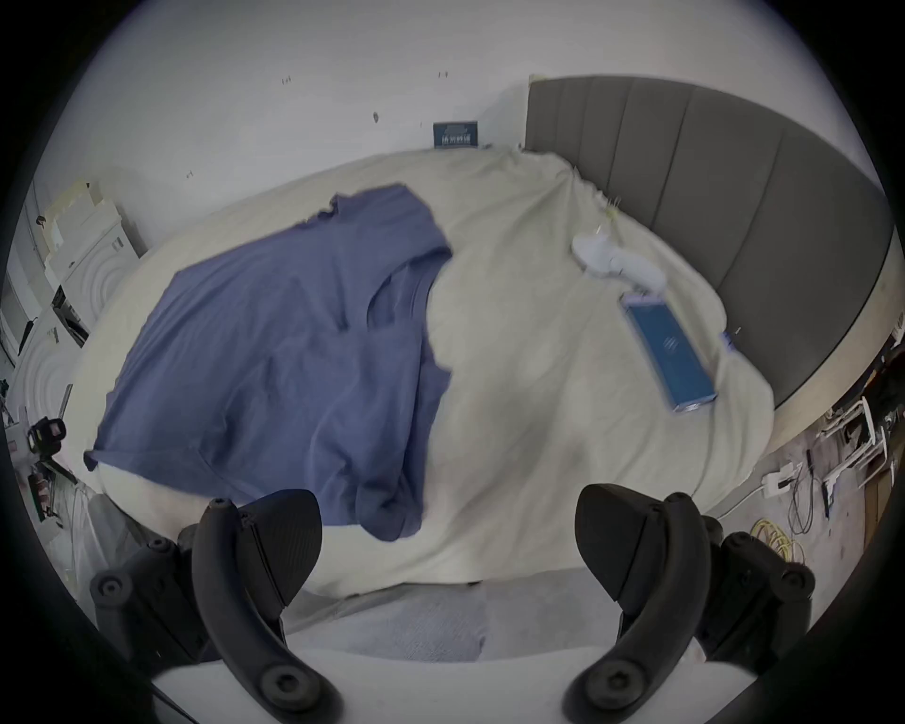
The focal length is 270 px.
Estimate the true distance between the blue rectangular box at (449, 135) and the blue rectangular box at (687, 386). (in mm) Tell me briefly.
Around 1154 mm, point to point.
